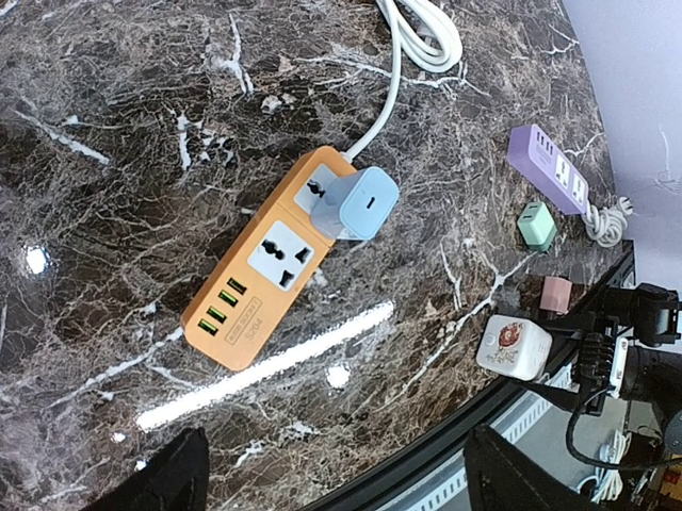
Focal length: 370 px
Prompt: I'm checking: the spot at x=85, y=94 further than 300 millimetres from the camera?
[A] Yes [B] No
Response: [B] No

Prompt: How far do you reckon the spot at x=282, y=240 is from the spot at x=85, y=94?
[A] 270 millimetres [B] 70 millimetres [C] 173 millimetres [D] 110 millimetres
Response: [C] 173 millimetres

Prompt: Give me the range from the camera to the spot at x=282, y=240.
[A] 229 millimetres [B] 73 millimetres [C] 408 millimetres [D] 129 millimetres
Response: [A] 229 millimetres

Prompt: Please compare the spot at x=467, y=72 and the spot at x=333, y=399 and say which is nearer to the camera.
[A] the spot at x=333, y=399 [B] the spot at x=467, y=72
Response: [A] the spot at x=333, y=399

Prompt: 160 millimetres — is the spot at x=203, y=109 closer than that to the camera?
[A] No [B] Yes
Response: [A] No

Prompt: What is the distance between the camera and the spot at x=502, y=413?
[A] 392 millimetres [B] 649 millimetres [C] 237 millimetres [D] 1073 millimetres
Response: [A] 392 millimetres

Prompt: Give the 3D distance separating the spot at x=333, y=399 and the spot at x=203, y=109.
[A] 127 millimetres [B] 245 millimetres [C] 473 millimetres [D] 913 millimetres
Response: [B] 245 millimetres

